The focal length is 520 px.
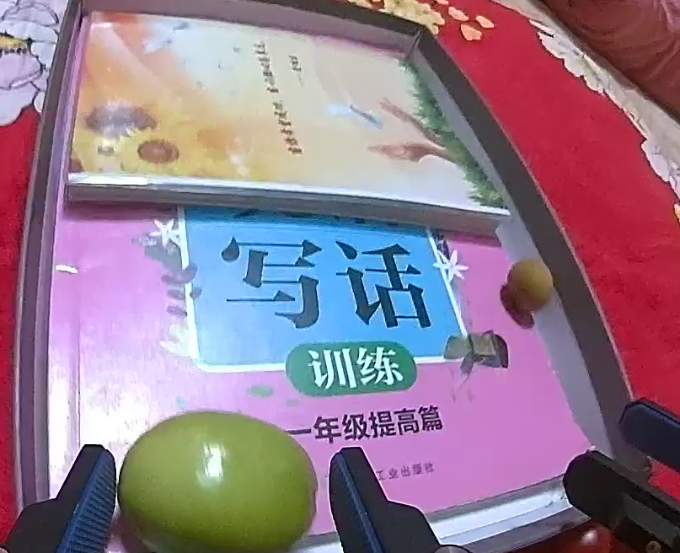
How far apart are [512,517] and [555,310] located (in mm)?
104

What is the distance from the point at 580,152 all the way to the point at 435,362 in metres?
0.25

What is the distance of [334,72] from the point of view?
282 mm

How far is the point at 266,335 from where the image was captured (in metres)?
0.18

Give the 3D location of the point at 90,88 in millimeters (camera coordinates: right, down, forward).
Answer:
(-107, -87, 203)

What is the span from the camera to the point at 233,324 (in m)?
0.17

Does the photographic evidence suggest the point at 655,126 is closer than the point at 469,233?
No

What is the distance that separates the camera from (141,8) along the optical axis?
0.830 feet

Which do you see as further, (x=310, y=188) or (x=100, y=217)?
(x=310, y=188)

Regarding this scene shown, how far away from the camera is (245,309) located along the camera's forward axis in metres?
0.18

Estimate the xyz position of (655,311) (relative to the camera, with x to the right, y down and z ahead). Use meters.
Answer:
(0.213, 0.017, 0.301)

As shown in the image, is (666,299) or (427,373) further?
(666,299)

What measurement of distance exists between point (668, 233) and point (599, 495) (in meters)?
0.30

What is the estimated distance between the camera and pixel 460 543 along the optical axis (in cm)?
15.7

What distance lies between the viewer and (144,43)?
23.6 centimetres

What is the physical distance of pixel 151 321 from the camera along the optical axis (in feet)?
0.54

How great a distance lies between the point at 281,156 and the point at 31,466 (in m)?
0.16
